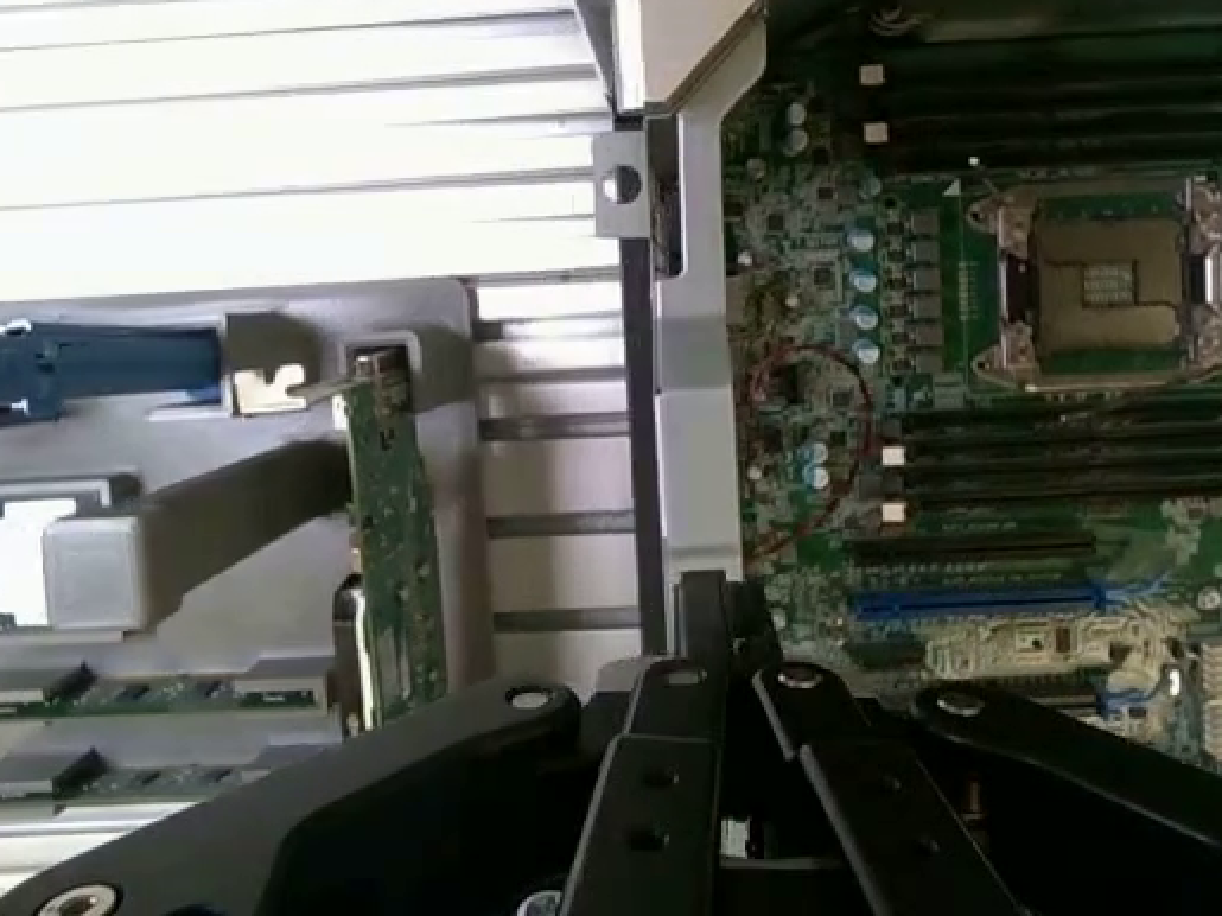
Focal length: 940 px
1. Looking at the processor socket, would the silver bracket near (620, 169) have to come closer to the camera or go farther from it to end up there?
farther
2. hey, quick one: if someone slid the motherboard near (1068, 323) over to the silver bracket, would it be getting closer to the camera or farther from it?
closer
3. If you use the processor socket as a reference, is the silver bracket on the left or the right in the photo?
left
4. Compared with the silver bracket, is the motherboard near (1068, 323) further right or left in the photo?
right
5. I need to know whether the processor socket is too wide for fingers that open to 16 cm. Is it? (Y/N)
N
